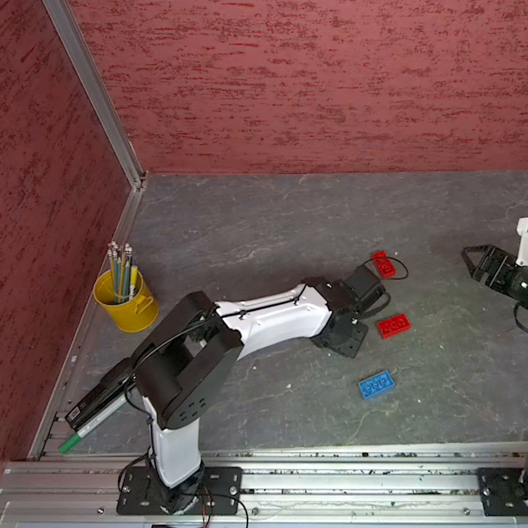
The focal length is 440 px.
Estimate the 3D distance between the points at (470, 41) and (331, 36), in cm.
30.1
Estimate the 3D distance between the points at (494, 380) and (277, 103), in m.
0.783
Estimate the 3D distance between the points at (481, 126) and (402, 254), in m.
0.391
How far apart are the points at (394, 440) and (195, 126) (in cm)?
85.6
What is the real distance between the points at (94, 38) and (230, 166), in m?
0.438
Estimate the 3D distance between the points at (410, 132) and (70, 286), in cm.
87.4
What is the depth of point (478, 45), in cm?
96.1
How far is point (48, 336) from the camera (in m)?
0.897
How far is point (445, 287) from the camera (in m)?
1.019
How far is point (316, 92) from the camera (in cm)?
104.9
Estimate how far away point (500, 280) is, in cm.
74.4
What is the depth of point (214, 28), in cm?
93.2
